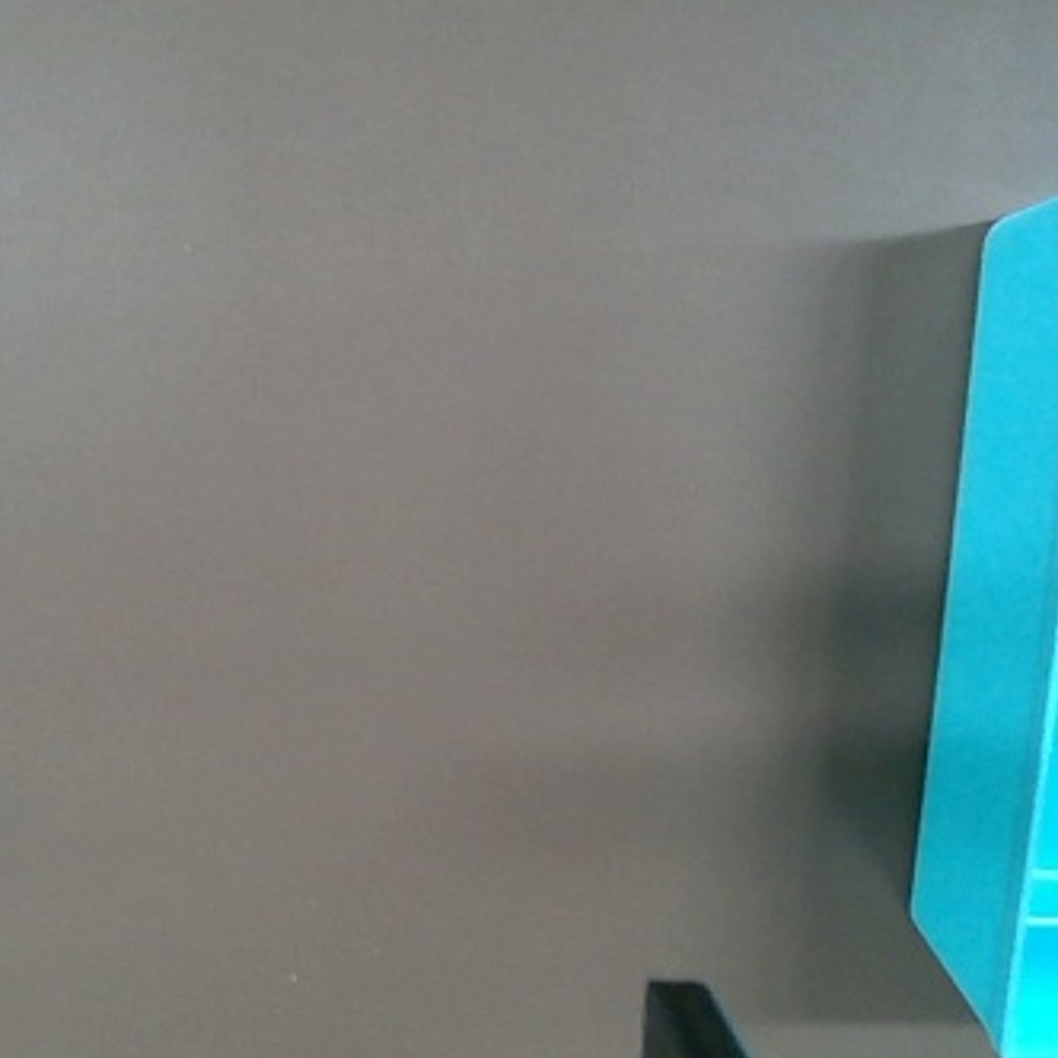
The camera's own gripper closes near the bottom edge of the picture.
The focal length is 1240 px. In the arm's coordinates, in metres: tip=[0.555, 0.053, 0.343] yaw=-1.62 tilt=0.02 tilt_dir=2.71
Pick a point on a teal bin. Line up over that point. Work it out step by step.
Teal bin: pixel (989, 619)
Where the gripper would land: (347, 587)
Error right in the picture: about 0.247 m
Error up in the picture: about -0.008 m
Picture right, in the arm's axes = (cos(yaw), sin(yaw)) = (cos(-1.62), sin(-1.62)) = (-0.049, -0.999)
Picture up, in the arm's axes = (-sin(yaw), cos(yaw)) = (0.999, -0.049)
Move = error right * picture right + error up * picture up = 0.247 * (-0.049, -0.999) + (-0.008) * (0.999, -0.049) = (-0.020, -0.246) m
Goal = tip + move = (0.555, 0.053) + (-0.020, -0.246) = (0.535, -0.193) m
Length of the move = sqrt((-0.020)^2 + (-0.246)^2) = 0.247 m
Lined up already (within 0.02 m)? 0.247 >= 0.02, so no
